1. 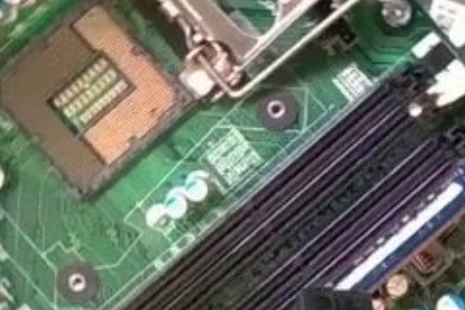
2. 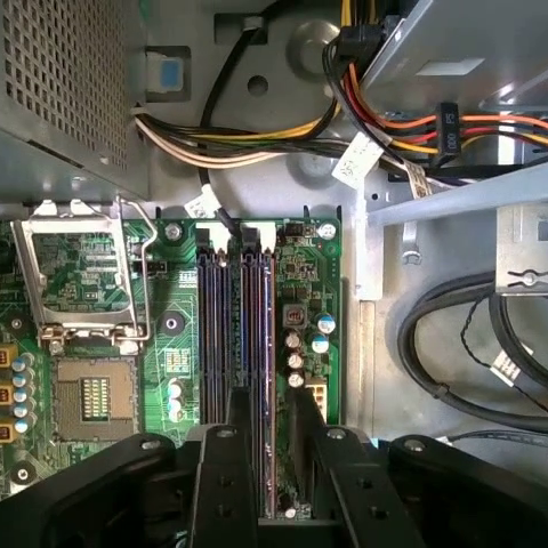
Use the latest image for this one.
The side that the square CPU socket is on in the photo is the left.
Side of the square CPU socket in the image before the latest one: left.
